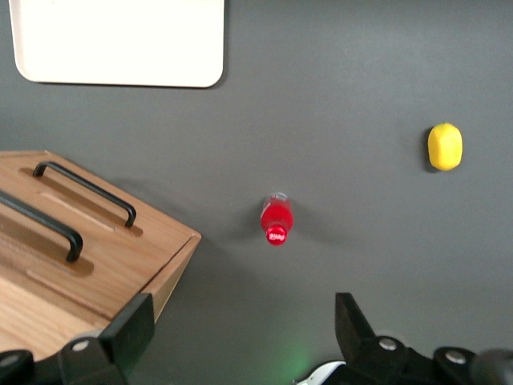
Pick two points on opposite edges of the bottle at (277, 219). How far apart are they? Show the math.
Real size ≈ 5.0 cm
Edges: (260, 219), (292, 219)
Apparent size = 292 − 260 = 32 px
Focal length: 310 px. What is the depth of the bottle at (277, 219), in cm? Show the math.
Distance = focal length × real size / apparent size = 310 × 5.0 / 32 = 48.4 cm
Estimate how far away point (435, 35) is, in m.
0.529
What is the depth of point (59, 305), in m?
0.276
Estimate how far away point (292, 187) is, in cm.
58.6
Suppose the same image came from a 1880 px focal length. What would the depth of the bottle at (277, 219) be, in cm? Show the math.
Distance = focal length × real size / apparent size = 1880 × 5.0 / 32 = 293.8 cm
